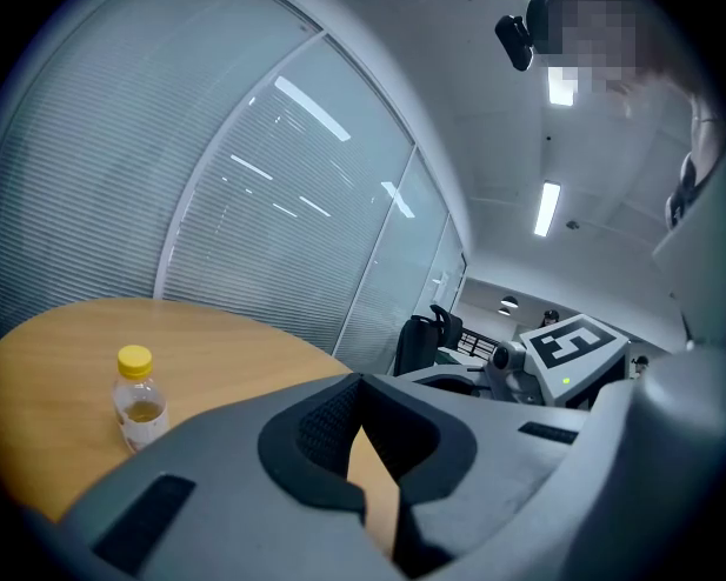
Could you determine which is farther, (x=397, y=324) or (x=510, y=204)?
(x=510, y=204)

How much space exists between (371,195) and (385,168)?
0.811 feet

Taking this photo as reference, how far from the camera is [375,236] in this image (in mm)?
1252

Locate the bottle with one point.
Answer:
[138,399]

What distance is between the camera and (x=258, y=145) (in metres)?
0.560

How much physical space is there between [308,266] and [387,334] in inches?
47.39

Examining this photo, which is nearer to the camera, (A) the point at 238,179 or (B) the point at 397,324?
(A) the point at 238,179

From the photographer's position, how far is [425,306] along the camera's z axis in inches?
93.11

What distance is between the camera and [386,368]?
2.111 m

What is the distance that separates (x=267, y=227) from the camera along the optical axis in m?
0.732

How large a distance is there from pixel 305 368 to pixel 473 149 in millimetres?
3196

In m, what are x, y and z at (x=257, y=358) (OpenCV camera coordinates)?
(-0.339, 0.218, 0.502)

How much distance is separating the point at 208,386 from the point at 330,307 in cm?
88.0

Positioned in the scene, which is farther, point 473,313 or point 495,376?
point 473,313

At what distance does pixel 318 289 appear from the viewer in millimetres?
1051

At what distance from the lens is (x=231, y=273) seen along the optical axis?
2.233 ft

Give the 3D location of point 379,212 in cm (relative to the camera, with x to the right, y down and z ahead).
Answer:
(11.7, -55.7, 119.4)

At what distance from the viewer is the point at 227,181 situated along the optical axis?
0.543 meters
